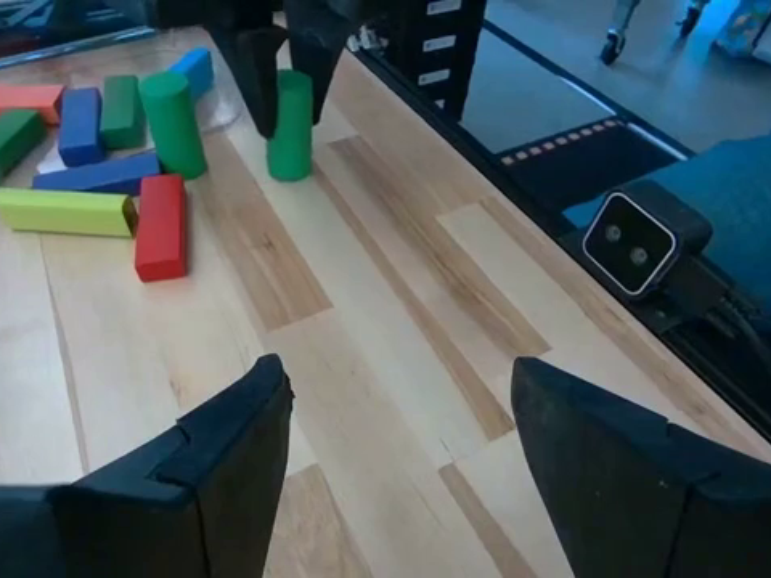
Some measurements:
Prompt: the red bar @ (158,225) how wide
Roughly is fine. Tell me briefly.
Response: Width-wise, the red bar @ (158,225) comes in at 3cm.

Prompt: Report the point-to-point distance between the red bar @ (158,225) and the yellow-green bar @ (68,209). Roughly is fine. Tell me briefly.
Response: The red bar @ (158,225) and the yellow-green bar @ (68,209) are 5cm apart.

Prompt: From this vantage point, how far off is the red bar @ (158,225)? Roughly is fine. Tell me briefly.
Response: The red bar @ (158,225) sits 29cm from the camera.

